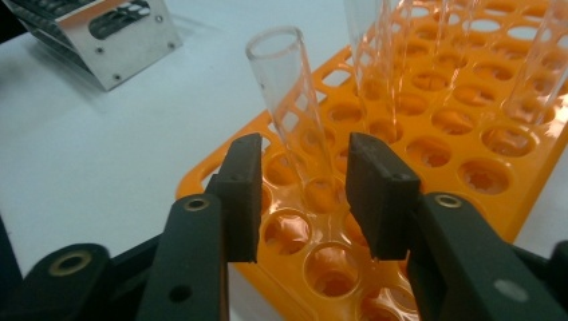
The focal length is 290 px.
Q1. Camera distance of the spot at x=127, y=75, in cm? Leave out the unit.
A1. 30.9

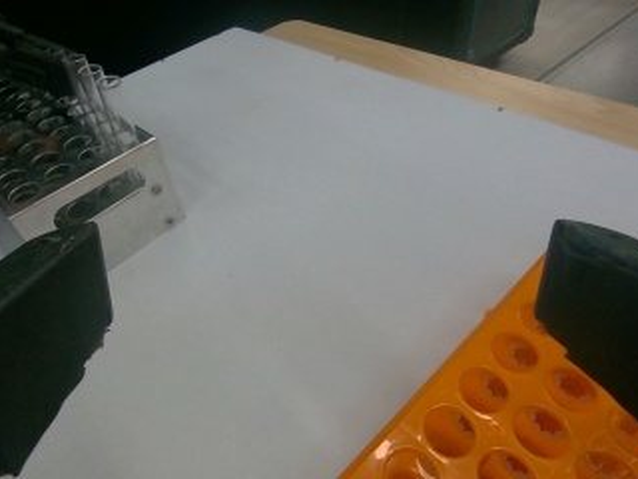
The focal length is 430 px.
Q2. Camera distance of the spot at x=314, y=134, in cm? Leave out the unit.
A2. 39.7

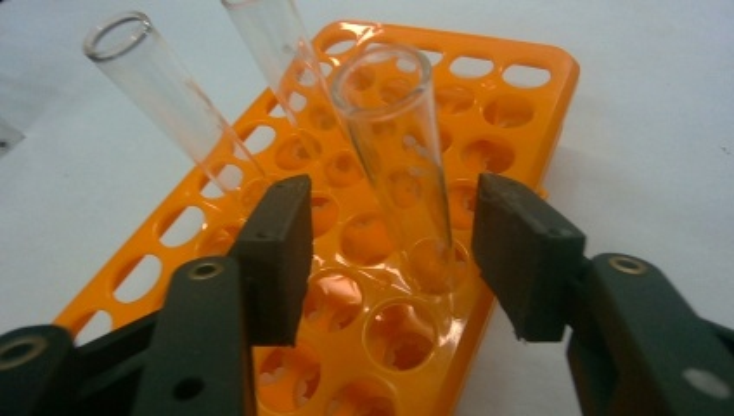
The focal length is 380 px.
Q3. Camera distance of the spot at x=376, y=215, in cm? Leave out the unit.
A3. 12.3

